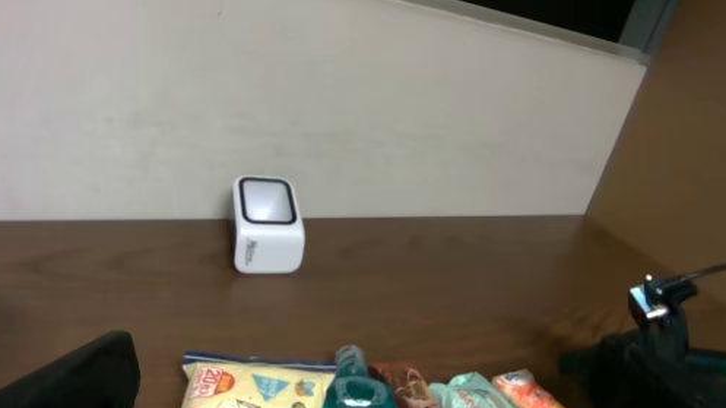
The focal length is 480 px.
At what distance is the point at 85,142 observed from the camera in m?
0.582

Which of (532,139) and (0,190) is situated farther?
(532,139)

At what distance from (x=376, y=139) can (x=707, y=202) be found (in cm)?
64.3

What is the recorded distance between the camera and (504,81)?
82.0 cm

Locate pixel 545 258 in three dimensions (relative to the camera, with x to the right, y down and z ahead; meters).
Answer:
(0.334, 0.099, 0.872)

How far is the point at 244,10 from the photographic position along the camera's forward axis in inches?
23.09

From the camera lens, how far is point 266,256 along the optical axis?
1.987ft

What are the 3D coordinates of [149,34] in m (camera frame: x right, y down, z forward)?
(-0.254, -0.202, 0.555)

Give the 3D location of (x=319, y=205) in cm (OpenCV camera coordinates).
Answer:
(-7.2, 0.2, 78.0)

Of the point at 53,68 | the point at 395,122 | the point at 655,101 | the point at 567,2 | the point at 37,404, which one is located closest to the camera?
the point at 37,404

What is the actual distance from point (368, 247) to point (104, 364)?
659 millimetres

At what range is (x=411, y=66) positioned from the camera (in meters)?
0.727

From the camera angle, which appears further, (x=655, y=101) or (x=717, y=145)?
(x=655, y=101)

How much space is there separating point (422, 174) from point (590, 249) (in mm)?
400

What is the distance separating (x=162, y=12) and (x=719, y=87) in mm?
940

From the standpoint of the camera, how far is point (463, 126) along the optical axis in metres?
0.831

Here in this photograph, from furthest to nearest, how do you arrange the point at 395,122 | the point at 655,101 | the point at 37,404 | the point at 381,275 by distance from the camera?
the point at 655,101
the point at 395,122
the point at 381,275
the point at 37,404

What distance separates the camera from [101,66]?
21.66 inches

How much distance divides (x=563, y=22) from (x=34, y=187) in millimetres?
894

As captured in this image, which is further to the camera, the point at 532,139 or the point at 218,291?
the point at 532,139

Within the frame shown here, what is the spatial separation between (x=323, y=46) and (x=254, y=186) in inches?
8.49

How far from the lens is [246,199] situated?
24.54 inches

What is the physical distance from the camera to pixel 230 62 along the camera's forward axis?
0.610 metres
